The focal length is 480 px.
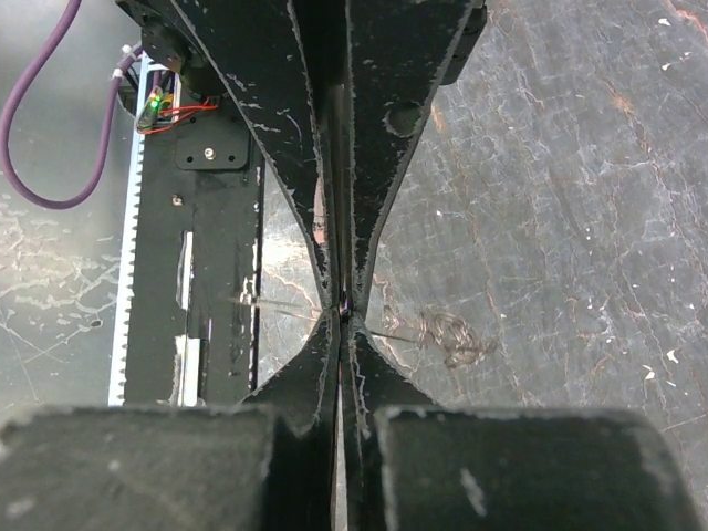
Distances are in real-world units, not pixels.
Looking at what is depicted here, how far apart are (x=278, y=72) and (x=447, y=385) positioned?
35.3 cm

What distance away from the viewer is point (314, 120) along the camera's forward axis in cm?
10.4

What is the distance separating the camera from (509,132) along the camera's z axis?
44.3cm

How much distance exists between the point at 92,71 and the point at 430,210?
36.7 centimetres

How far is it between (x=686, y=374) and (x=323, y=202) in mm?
407

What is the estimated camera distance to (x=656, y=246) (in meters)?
0.417

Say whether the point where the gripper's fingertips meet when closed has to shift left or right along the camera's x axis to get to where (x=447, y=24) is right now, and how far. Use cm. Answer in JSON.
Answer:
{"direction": "right", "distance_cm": 2.0}

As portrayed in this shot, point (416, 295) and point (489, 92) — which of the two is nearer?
point (416, 295)

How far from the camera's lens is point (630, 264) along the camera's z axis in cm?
41.5

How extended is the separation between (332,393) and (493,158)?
396 mm

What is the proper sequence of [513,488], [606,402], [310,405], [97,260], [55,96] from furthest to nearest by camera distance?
[55,96] > [97,260] > [606,402] > [310,405] > [513,488]

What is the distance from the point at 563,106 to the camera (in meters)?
0.446

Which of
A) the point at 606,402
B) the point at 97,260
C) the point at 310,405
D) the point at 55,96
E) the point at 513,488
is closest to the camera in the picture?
the point at 513,488

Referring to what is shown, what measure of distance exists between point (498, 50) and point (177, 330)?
1.304ft

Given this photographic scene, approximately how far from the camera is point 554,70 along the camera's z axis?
17.84 inches

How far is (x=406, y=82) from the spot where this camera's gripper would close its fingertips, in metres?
0.078

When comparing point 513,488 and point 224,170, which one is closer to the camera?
point 513,488

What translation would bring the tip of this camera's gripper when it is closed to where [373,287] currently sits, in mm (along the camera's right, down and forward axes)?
(21, 2, 273)

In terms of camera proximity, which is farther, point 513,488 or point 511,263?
point 511,263

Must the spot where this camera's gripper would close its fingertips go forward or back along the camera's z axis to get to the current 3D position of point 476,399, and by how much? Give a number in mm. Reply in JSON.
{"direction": "forward", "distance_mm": 251}

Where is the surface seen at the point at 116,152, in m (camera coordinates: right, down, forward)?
(-0.230, -0.110, 0.457)

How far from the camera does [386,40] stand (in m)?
0.085

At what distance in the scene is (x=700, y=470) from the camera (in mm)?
381

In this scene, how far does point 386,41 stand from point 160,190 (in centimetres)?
40.5

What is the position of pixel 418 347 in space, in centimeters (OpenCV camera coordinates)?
(5.5, 7.1, 41.0)

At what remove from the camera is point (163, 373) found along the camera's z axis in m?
0.413

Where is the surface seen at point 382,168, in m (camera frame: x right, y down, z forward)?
(0.007, -0.023, 0.113)
